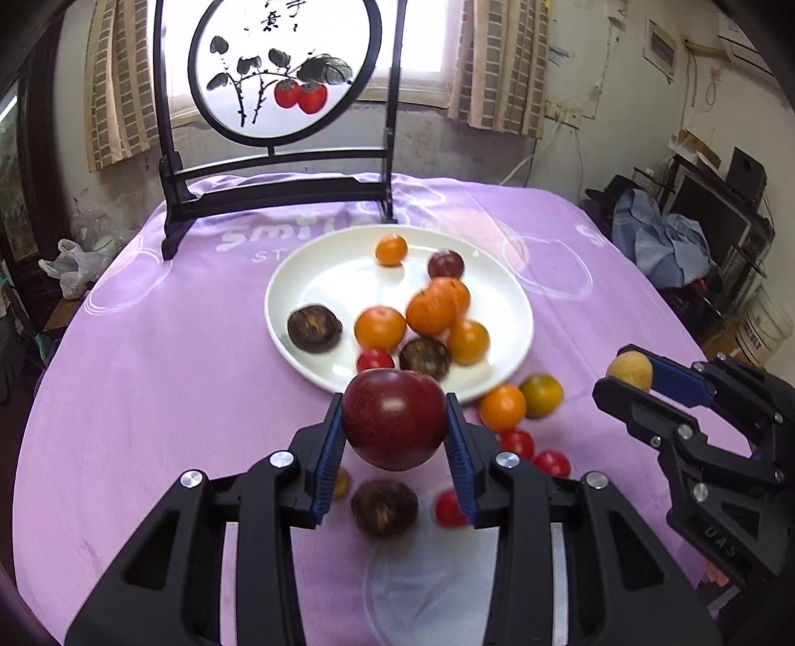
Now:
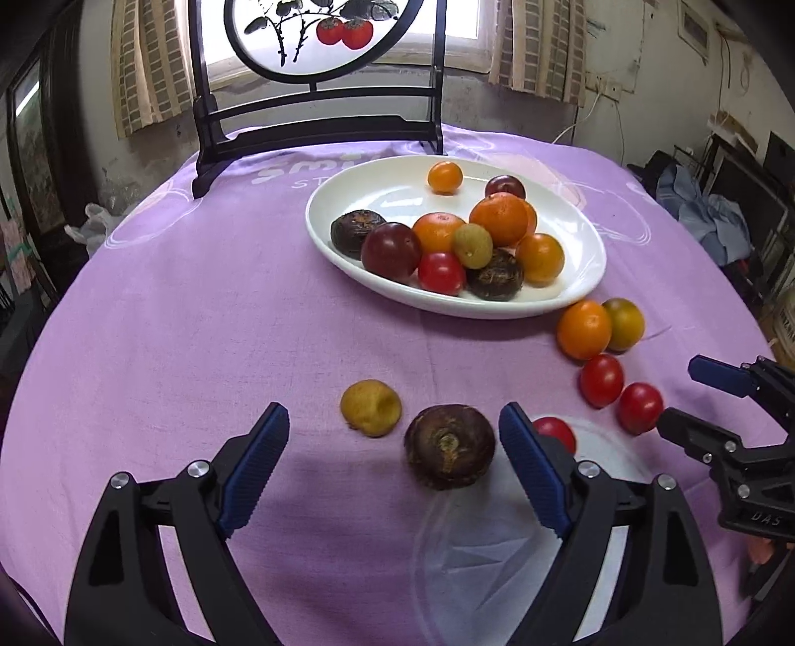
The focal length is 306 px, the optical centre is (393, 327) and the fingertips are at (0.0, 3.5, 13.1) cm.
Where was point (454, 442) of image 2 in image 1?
[385, 508]
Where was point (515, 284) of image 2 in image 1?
[442, 373]
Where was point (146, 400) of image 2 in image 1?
[151, 470]
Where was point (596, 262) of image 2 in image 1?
[521, 338]
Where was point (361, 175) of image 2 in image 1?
[315, 252]
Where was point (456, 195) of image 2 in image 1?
[403, 266]
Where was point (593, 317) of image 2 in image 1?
[508, 400]
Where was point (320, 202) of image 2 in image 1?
[277, 290]
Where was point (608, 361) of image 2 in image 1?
[520, 435]
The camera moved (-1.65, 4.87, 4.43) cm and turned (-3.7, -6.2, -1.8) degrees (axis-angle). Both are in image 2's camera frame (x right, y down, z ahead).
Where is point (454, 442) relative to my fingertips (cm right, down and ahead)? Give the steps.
Same point in image 1: (385, 508)
Lens distortion: too large to triangulate
Depth by eye ≈ 12.4 cm
Right of the camera ≈ 2.6 cm
Down from the camera ≈ 5.0 cm
Offset = (right, down, depth) - fingertips = (2.6, 5.0, 12.4) - (0.0, 3.5, 13.1) = (2.6, 1.5, -0.7) cm
Between the fingers? maybe
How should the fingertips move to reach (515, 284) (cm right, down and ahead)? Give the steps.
Same point in image 1: (442, 373)
Lens distortion: small
Corrected for the turn = (442, 373) rotated by (3.7, 6.2, 1.8) degrees = (475, 356)
Disparity in y = 356 - 284 = 72 px
Pixels from centre = 356 - 327 = 29 px
Depth = (focal length × move down - pixels from centre × move ahead) / disparity = (306 × 4.87 - 29 × 4.43) / 72 = (1490.22 - 128.47) / 72 = 1361.75 / 72 = 18.9 cm
Right of the camera ≈ 8.0 cm
Down from the camera ≈ -2.8 cm
Offset = (right, down, depth) - fingertips = (8.0, -2.8, 18.9) - (0.0, 3.5, 13.1) = (8.0, -6.3, 5.8) cm
Between the fingers? no
